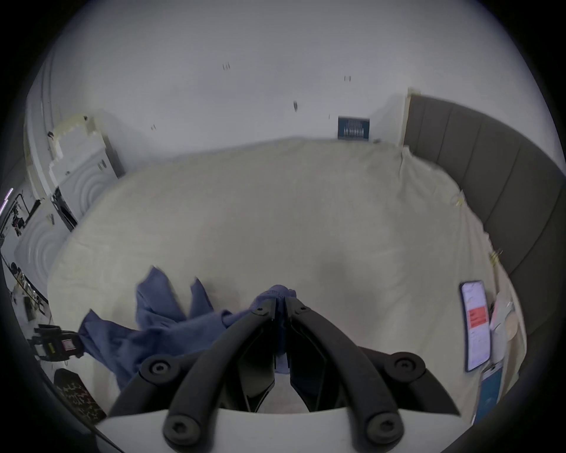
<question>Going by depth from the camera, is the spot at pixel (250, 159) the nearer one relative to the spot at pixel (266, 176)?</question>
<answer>no</answer>
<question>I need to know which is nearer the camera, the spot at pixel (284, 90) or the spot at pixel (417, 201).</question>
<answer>the spot at pixel (417, 201)</answer>
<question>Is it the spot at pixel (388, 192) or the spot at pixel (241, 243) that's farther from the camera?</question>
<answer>the spot at pixel (388, 192)</answer>
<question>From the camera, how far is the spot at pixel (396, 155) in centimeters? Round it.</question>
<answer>approx. 54 cm</answer>
